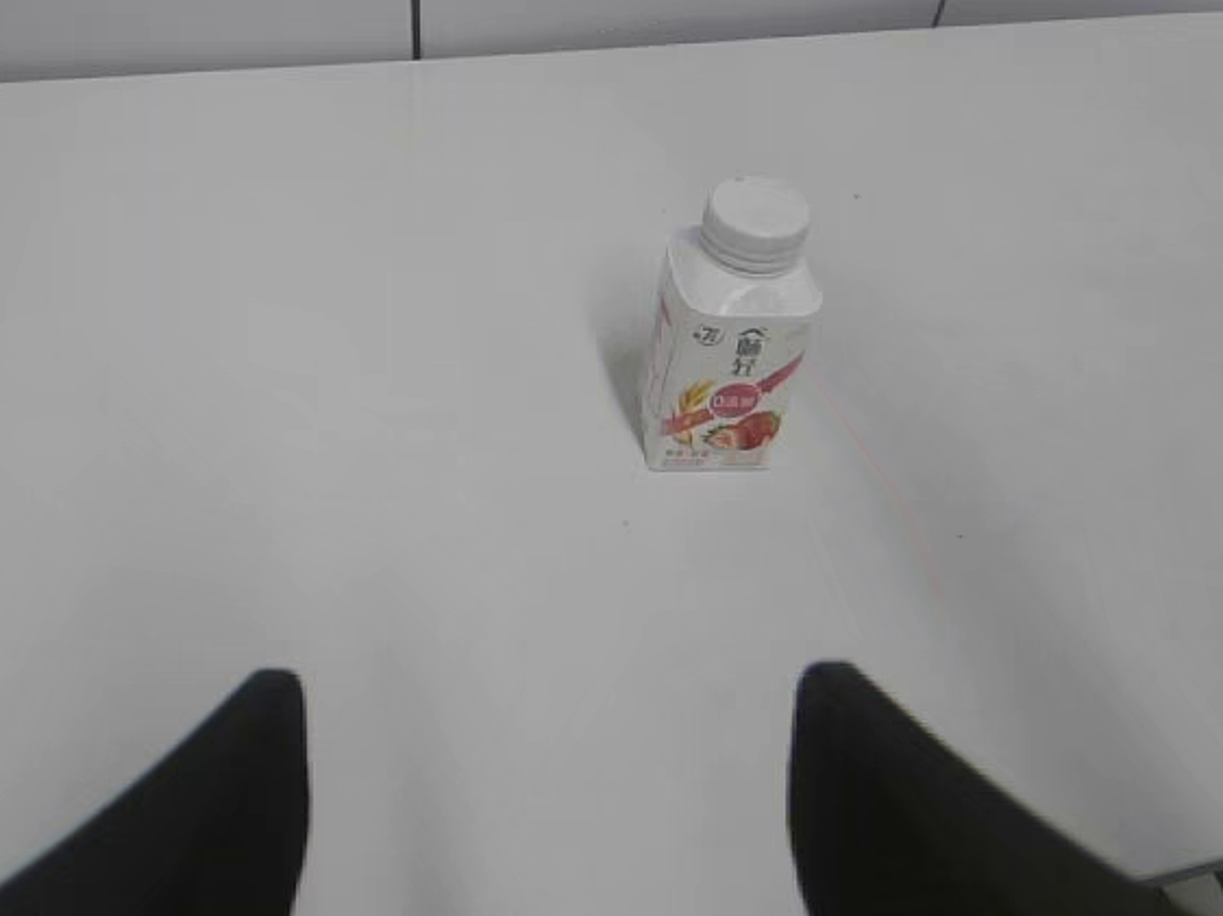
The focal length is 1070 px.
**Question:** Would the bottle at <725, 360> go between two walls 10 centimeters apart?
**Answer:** Yes.

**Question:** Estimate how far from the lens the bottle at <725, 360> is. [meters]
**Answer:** 0.399 meters.

